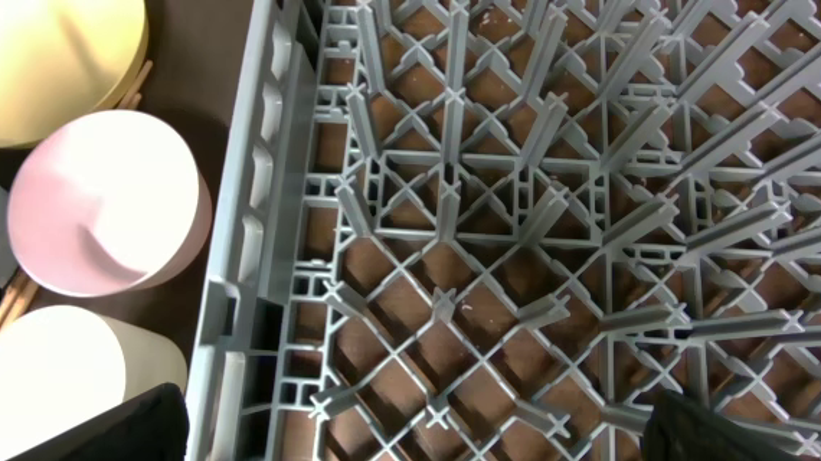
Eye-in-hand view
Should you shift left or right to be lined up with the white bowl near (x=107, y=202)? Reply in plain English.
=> Aligning the TCP with the white bowl near (x=107, y=202) requires a shift to the left.
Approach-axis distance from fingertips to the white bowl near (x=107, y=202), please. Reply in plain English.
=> Measured along the approach axis, the fingertips are short of the white bowl near (x=107, y=202) by 9.2 inches.
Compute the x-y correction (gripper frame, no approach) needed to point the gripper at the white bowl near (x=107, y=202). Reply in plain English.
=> The in-plane displacement from the gripper axis to the white bowl near (x=107, y=202) amounts to 8.3 inches to the left and 1.1 inches down.
